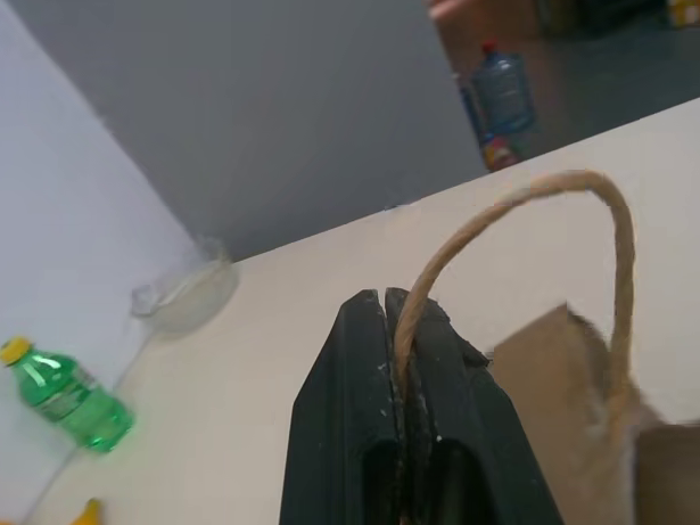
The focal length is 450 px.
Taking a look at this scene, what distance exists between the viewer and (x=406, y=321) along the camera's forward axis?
0.074 m

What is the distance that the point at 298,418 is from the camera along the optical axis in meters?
0.065

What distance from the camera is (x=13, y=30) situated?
631 mm

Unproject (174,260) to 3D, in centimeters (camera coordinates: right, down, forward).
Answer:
(-31.2, -0.4, 79.3)

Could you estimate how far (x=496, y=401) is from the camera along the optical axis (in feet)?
0.213

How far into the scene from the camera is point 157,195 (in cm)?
80.8

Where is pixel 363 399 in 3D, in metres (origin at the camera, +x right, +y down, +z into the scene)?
(0.002, 0.019, 0.062)

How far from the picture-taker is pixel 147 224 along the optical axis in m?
0.768

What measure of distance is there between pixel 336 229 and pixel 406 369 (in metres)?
0.606

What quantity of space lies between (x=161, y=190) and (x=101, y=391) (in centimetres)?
41.1

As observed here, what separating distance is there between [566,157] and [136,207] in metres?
0.660

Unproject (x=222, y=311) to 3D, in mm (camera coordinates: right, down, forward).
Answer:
(-184, 71, 644)

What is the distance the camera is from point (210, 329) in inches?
24.47

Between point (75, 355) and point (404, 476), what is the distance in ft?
2.111

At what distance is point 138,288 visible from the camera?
706 mm

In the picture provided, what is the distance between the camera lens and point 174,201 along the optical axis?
0.817 meters

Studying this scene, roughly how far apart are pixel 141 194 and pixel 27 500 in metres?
0.480
